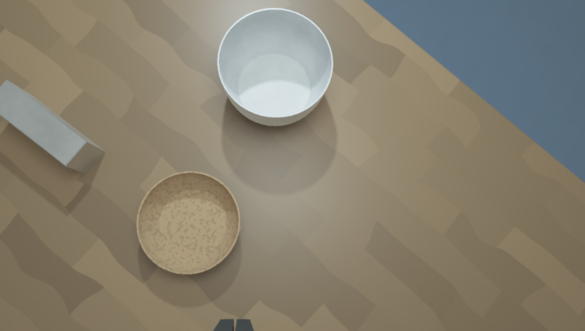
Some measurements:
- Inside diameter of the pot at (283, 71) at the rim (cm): 11.4 cm
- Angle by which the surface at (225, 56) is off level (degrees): 85 degrees
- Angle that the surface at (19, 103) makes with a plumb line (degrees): 90 degrees
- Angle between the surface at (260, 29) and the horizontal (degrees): 83 degrees
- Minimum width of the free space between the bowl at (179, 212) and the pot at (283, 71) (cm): 7.3 cm
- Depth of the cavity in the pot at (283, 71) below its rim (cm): 7.6 cm
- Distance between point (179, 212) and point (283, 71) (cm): 20.2 cm
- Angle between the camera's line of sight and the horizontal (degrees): 80 degrees
